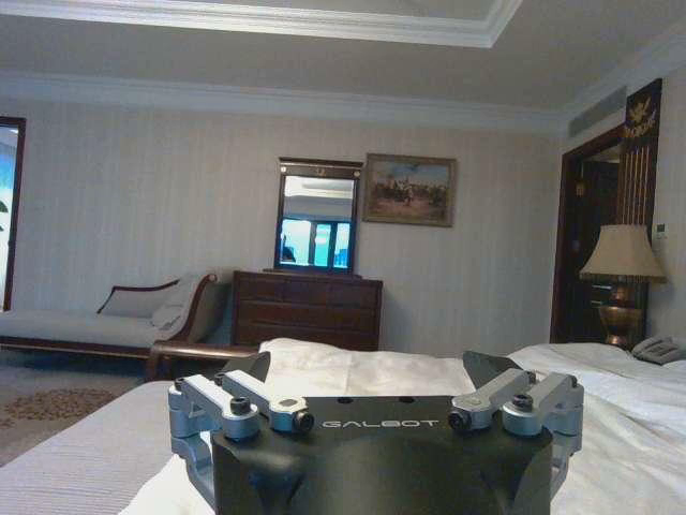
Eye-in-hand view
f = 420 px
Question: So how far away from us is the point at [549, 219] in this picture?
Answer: 3.74 m

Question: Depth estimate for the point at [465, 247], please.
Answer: 3.73 m

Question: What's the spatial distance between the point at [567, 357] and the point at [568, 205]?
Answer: 2.44 m

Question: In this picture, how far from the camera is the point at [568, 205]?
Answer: 3.59 m

